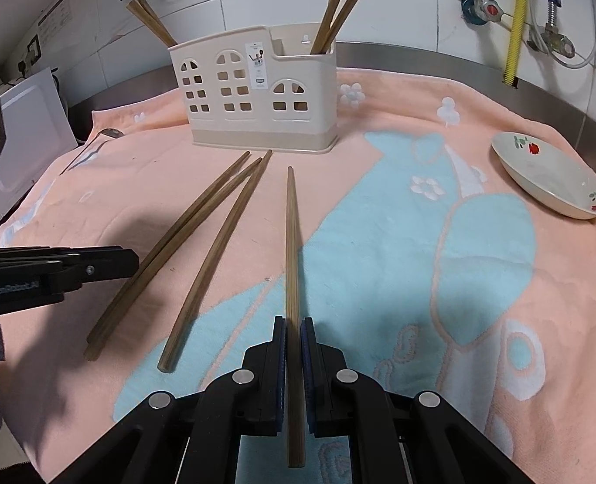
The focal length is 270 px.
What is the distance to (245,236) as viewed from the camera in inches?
7.48

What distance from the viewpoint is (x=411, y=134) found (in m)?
0.31

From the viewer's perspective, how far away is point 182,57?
23.8cm

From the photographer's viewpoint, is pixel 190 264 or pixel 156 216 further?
pixel 156 216

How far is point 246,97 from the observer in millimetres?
253

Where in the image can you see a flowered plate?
(552, 175)

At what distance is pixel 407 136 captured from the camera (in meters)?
0.31

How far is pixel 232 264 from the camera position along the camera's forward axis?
0.17m

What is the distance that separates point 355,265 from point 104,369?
0.17 m

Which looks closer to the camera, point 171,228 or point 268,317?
point 268,317

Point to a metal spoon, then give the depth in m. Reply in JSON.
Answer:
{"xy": [110, 133], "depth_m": 0.386}

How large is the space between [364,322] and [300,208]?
10.7 cm

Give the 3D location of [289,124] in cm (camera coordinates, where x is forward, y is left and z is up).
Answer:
(26.2, 0.8, 12.3)

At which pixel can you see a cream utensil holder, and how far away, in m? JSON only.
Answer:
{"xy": [260, 93], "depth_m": 0.245}

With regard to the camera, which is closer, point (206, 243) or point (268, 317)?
point (268, 317)

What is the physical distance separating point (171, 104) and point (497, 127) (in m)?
0.54

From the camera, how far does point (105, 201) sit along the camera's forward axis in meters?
0.26

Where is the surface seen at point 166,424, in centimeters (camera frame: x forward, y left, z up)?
(5.3, 3.5, -4.8)

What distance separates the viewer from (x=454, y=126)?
322 mm

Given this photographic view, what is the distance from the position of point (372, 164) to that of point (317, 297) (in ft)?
0.55
